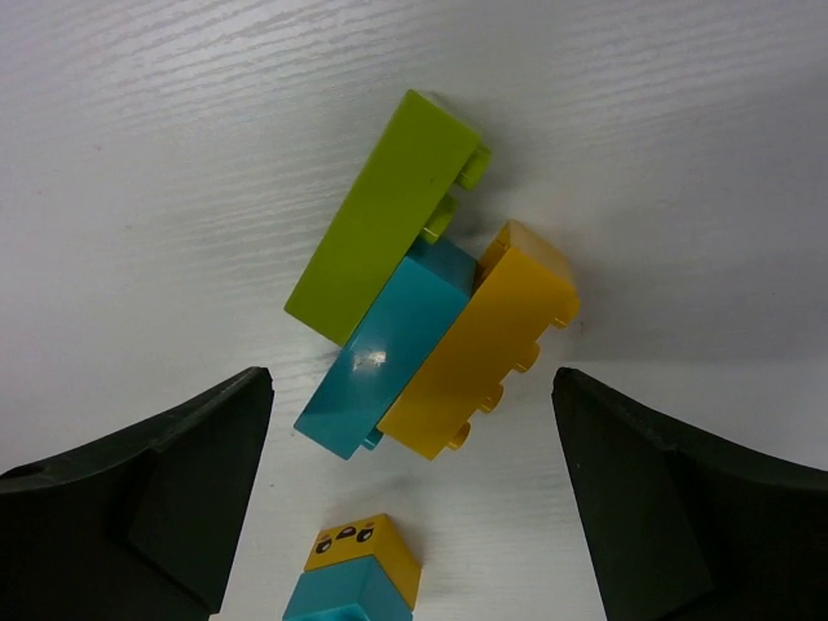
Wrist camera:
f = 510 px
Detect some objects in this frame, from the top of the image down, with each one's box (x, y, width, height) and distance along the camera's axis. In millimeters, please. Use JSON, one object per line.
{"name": "green toy block", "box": [285, 91, 205, 256], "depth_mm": 117}
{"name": "yellow toy block", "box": [378, 220, 202, 239], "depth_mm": 121}
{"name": "blue toy block", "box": [294, 238, 182, 221], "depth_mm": 124}
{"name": "yellow toy block", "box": [304, 514, 118, 95], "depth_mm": 184}
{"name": "blue toy block", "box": [283, 556, 130, 65], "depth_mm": 164}

